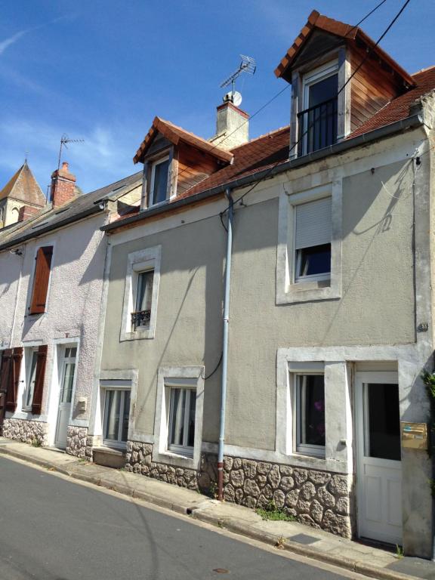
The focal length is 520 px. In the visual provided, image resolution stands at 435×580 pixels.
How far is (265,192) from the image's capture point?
868 cm

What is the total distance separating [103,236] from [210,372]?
501 cm

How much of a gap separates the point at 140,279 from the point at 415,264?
629 centimetres

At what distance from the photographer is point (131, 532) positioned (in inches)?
250

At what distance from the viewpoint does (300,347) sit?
7.58 metres

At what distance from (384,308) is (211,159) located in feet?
21.1

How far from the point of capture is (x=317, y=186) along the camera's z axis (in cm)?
792

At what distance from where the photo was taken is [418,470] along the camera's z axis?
6020mm

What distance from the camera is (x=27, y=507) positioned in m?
7.13

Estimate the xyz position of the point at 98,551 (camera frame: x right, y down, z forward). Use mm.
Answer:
(-1253, 2756, 5516)

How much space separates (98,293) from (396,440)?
7.56 metres

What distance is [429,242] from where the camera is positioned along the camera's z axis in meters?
6.48

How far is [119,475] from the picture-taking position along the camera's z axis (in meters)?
9.69

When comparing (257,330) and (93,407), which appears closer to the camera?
(257,330)

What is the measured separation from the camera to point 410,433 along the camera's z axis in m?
6.08

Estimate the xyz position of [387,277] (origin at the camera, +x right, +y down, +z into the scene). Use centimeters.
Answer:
(221, -16, 680)

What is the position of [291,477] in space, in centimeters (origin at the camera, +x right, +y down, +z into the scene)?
(103, 260, 725)

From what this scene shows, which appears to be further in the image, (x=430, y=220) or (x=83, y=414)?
(x=83, y=414)

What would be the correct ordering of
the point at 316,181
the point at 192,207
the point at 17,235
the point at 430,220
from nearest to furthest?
the point at 430,220
the point at 316,181
the point at 192,207
the point at 17,235

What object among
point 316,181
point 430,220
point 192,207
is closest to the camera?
point 430,220

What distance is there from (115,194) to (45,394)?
515 cm

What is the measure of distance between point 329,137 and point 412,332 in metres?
3.59

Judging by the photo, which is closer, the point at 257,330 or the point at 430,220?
the point at 430,220
